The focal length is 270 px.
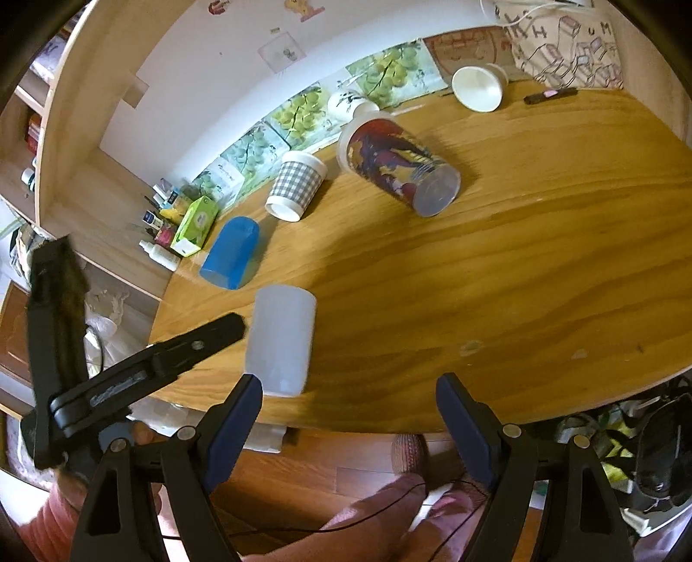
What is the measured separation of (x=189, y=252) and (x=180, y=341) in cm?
54.3

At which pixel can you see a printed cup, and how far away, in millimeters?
(398, 167), 204 millimeters

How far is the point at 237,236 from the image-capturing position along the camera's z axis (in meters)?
0.345

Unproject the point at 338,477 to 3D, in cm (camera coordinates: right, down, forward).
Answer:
(-4.4, 66.8, 87.7)

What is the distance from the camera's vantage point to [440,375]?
0.177 metres

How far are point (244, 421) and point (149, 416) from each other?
77.3cm

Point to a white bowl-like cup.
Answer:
[478, 89]

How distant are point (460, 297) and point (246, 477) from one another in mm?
1431

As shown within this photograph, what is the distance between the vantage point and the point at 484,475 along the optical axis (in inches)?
2.44

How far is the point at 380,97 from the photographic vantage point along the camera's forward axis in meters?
0.401

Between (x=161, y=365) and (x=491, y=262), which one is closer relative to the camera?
(x=161, y=365)

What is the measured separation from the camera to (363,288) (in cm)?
24.5

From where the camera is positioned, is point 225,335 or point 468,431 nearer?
point 468,431

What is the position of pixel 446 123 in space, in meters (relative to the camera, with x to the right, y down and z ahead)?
(0.130, -0.247, 0.285)

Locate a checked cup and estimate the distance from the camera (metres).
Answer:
[296, 186], 0.315 metres

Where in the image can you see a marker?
[549,95]

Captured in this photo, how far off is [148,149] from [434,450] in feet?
4.071

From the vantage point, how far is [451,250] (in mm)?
212

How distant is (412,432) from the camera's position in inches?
6.69

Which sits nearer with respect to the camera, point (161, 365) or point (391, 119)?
point (161, 365)

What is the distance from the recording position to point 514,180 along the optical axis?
20.2cm
